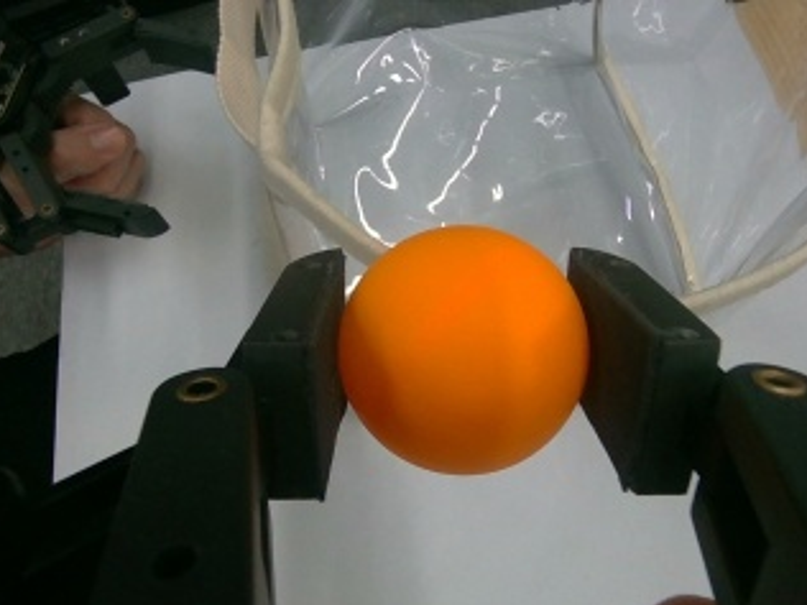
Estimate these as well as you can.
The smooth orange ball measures 4.1 cm across.
